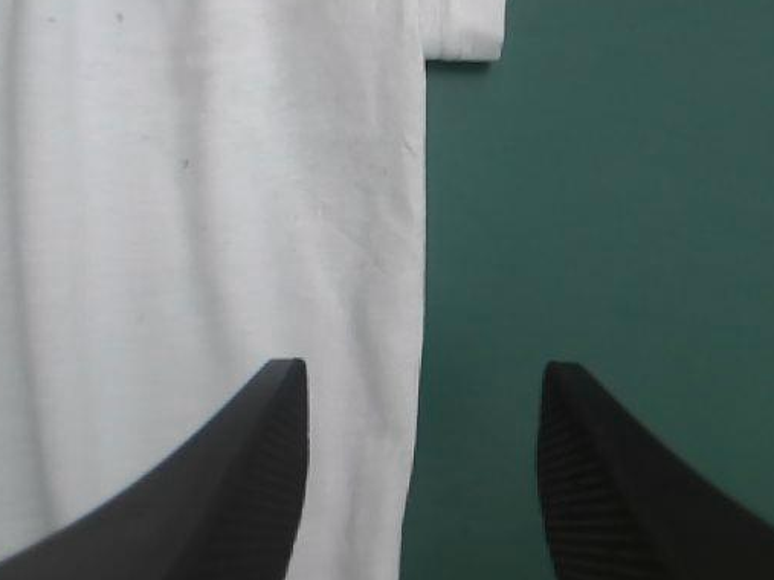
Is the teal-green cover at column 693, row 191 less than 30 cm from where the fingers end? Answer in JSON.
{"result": true}
